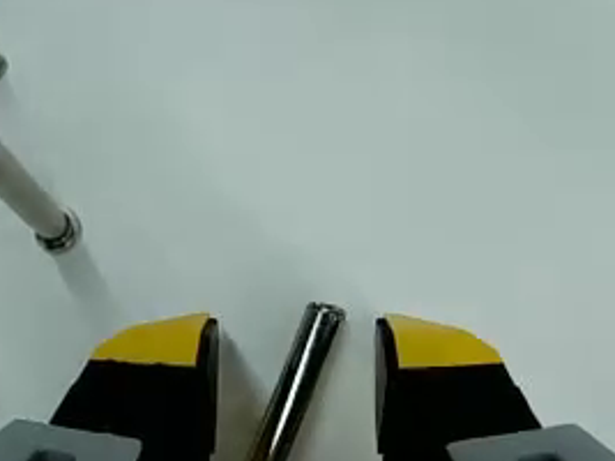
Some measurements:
In this picture, how far from the camera is the spot at column 431, row 72? -> Estimated at 180 mm.
For the log: distance between the spot at column 517, row 238 and the spot at column 427, row 167? -> Close to 40 mm.
Is it the spot at column 289, row 356 or the spot at column 517, row 238 that's closer to the camera? -> Pretty sure it's the spot at column 289, row 356.
How far off is the spot at column 355, row 280 from whoever took this picture? -> 146 mm from the camera.
How far away does the spot at column 427, row 167 sit from the point where this was shot? -> About 162 mm.
What distance separates the spot at column 600, row 289 from the camera? -> Somewhere near 142 mm.
What is the distance between the camera and the spot at column 344, row 111? -> The spot at column 344, row 111 sits about 172 mm away.
